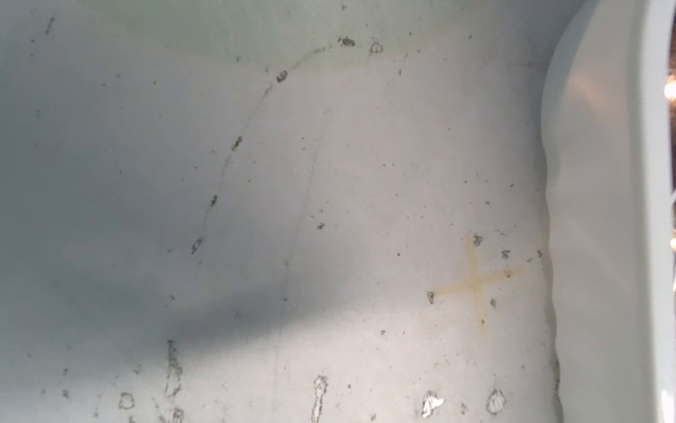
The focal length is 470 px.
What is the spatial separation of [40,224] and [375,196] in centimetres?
9.4

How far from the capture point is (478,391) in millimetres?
150

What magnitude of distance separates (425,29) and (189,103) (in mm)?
71

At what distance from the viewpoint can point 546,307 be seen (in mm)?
148

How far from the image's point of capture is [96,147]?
0.140 metres

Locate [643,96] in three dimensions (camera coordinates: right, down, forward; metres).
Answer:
(0.054, -0.019, 0.077)

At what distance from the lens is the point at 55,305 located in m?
0.144

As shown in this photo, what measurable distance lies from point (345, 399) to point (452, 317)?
0.138ft

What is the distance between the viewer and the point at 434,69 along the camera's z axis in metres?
0.140

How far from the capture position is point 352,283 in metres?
0.146

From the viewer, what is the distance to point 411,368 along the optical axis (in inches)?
5.85

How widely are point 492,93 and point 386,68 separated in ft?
0.111

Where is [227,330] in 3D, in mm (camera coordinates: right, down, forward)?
(-32, 34, 146)

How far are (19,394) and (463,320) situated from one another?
5.23 inches

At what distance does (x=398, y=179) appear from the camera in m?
0.143

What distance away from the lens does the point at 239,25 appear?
0.452 feet

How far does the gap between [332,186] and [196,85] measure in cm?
4.6

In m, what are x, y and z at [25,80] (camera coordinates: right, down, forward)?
(-0.082, -0.033, 0.138)
